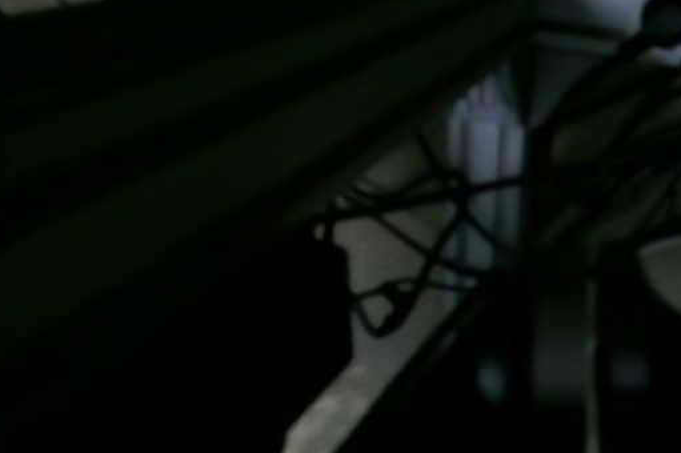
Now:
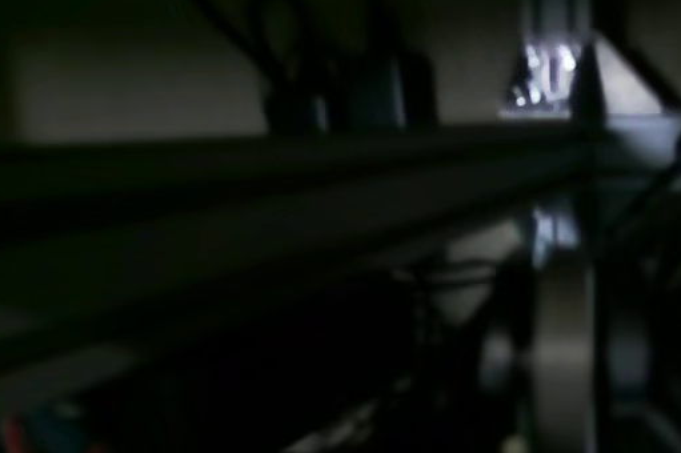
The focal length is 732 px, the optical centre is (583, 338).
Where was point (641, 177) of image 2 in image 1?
[594, 39]
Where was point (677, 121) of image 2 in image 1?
out of view
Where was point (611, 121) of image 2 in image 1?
out of view
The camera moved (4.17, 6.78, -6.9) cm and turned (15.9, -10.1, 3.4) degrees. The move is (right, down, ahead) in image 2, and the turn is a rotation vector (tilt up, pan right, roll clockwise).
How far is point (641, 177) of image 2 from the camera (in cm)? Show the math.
Same point in image 1: (594, 39)
Lens distortion: small
Without the rotation = (594, 39) rotated by (-15.9, 10.1, -3.4) degrees = (709, 251)
Disparity in y = 251 - 177 = 74 px
Pixels from centre = 251 - 338 = -87 px
Depth = (focal length × move down - pixels from centre × move ahead) / disparity = (732 × 6.78 - (-87) × (-6.9)) / 74 = (4962.96 - 600.3) / 74 = 4362.66 / 74 = 59.0 cm
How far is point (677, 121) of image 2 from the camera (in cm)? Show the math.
Same point in image 1: out of view, so can't triangulate
Depth by eye ≈ 57.7 cm
